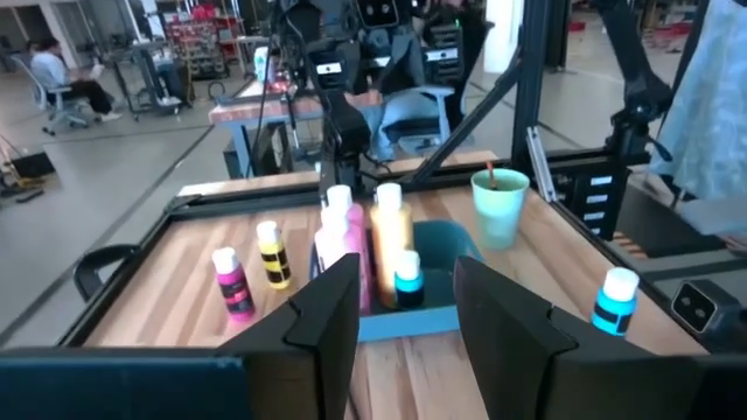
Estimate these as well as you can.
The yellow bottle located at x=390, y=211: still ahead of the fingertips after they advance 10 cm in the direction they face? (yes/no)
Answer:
Yes
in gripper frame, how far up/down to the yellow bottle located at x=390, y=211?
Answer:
Down by 8.8 cm
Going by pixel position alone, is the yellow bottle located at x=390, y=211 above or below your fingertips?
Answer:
Above
